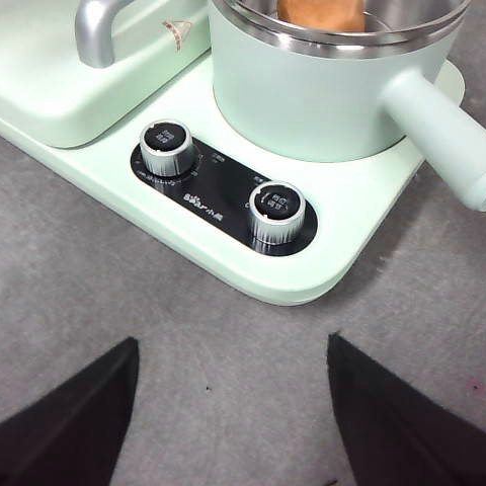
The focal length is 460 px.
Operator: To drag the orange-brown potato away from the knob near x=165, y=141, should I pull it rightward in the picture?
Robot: yes
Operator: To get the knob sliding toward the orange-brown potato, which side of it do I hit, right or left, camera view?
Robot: left
